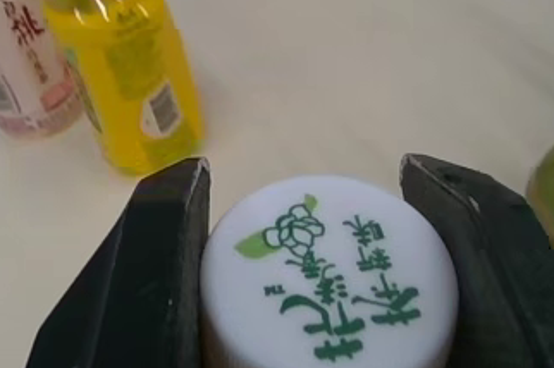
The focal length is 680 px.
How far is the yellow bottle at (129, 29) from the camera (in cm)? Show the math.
Actual span ≈ 5.5 cm
Edges: (65, 56), (170, 12)
Span in pixels = sqrt((170 - 65)^2 + (56 - 12)^2) = 114 px
Distance = focal length * actual span / span in pixels = 680 * 5.5 / 114 = 32.8 cm
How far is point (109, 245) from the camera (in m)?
0.07
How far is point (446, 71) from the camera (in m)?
0.42
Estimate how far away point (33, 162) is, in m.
0.41
